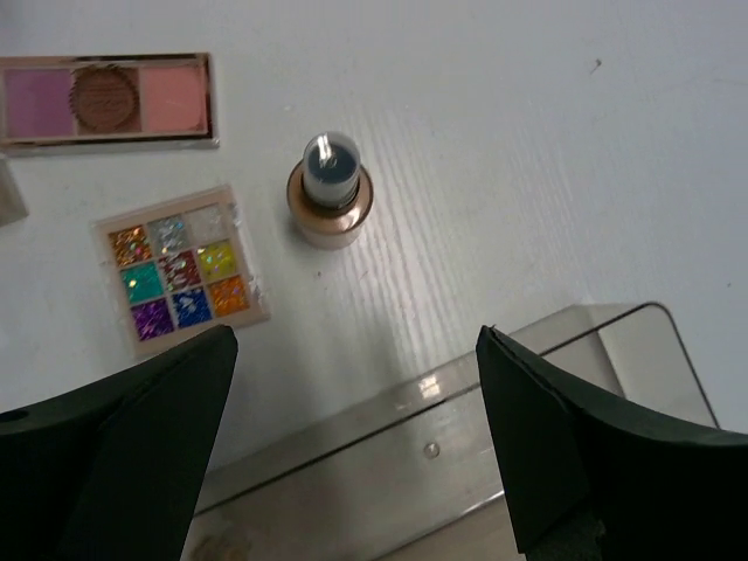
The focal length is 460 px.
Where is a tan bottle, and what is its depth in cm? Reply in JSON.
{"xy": [331, 193], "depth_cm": 15.8}
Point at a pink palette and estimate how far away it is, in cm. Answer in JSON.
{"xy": [133, 102], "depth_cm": 22.8}
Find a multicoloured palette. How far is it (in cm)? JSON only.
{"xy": [182, 279], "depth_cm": 22.9}
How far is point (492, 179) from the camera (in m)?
0.251
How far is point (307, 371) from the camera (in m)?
0.237
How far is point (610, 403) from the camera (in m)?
0.088
